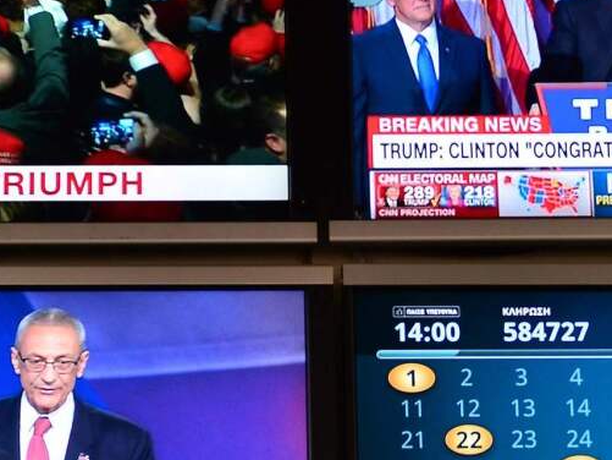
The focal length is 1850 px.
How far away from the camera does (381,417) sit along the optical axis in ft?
15.3

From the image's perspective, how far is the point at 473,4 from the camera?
4979 mm

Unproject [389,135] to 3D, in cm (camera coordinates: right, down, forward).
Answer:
(22, -25, 486)

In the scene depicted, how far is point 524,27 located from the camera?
4954 millimetres

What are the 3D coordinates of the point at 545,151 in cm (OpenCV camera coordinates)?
(62, -21, 486)

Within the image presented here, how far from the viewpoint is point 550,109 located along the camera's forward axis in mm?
4882

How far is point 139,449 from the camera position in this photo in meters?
4.61

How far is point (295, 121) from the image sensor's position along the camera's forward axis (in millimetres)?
4867

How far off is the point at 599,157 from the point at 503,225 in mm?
318

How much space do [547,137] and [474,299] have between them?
1.55ft

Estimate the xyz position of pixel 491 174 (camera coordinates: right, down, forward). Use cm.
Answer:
(48, -14, 484)

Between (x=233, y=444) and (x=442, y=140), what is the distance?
0.97 meters

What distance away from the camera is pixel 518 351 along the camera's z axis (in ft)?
15.5

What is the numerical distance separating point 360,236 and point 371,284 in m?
0.13

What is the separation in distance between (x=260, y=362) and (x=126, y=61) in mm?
878

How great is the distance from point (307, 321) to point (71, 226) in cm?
65

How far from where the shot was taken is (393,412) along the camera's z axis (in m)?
4.68

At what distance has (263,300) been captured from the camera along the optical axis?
4.75 meters
